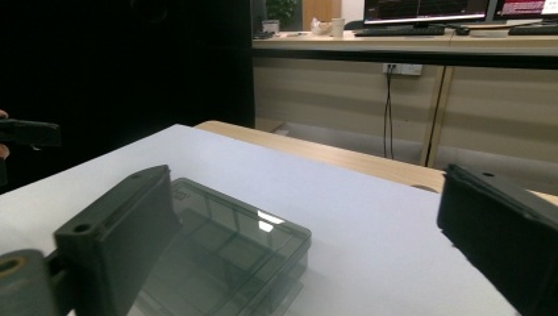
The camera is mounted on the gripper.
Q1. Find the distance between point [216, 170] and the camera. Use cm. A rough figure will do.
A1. Maybe 48 centimeters.

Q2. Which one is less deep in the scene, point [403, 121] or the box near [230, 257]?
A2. The box near [230, 257], it seems.

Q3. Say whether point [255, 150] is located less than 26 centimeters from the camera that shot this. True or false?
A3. False

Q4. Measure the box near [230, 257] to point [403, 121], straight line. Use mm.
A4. About 1386 millimeters, straight-line.

